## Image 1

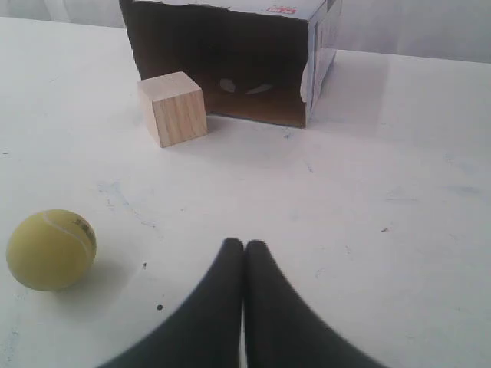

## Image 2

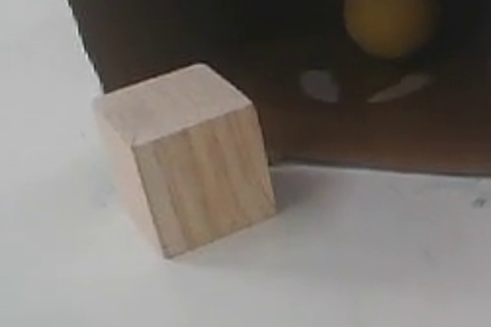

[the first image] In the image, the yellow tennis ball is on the left.
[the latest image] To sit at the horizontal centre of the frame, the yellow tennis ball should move left.
